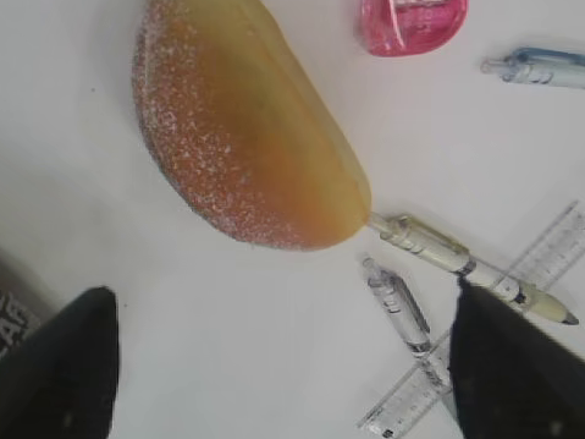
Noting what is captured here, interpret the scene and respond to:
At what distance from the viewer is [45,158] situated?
0.226m

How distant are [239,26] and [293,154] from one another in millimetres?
43

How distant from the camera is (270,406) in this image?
1.022ft

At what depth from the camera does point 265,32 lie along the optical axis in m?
0.192

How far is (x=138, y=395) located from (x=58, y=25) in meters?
0.170

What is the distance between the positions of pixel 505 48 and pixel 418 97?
43 millimetres

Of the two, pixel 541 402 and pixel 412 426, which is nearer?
pixel 541 402

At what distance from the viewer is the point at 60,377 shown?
0.301ft

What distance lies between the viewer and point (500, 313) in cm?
10.8

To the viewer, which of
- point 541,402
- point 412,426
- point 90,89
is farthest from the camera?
point 412,426

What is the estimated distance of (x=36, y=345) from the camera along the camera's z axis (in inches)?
3.69

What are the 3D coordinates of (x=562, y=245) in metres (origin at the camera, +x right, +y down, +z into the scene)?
(0.137, 0.013, 0.314)

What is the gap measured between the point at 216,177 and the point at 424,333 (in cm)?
17.2

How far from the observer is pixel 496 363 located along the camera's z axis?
4.05 inches

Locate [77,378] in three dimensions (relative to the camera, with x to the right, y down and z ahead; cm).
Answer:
(-3.4, 2.5, 9.8)

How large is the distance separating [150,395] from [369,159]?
0.149m

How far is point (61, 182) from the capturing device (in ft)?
0.760

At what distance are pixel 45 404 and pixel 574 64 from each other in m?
0.257

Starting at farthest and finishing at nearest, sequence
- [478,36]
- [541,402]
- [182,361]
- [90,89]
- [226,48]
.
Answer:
[182,361]
[478,36]
[90,89]
[226,48]
[541,402]

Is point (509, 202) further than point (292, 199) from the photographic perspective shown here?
Yes

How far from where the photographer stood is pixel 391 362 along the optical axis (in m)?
0.320

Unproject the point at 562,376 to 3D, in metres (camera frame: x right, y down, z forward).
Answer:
(0.038, 0.022, 0.089)

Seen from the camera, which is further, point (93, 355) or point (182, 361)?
point (182, 361)
